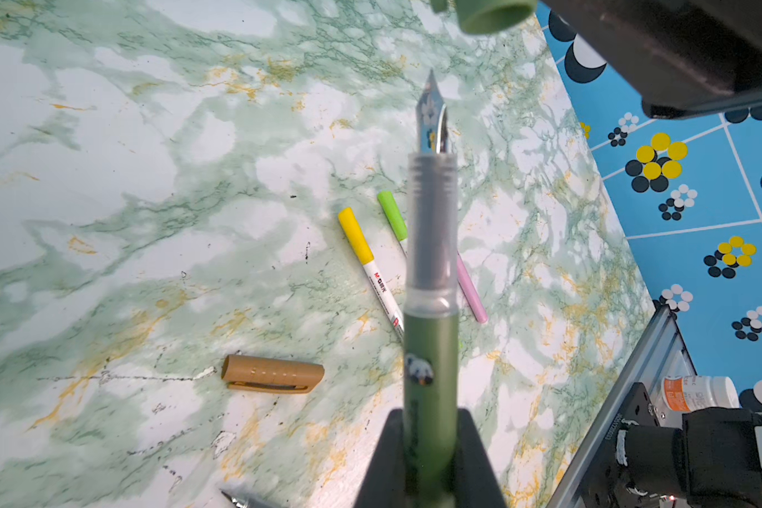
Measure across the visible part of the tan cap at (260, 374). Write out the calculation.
Physical span ≈ 5.6 cm
Opposite edges: (222, 370), (319, 381)
Span in pixels = √((319 − 222)² + (381 − 370)²) = 98 px
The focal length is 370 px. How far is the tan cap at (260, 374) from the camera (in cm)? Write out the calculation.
Distance from the camera = focal length × physical span ÷ span in pixels = 370 × 5.6 ÷ 98 = 21.1 cm
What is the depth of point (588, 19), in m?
0.08
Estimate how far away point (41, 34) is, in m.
0.20
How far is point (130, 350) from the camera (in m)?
0.19
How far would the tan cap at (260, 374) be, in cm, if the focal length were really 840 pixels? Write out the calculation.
Distance from the camera = focal length × physical span ÷ span in pixels = 840 × 5.6 ÷ 98 = 48.0 cm
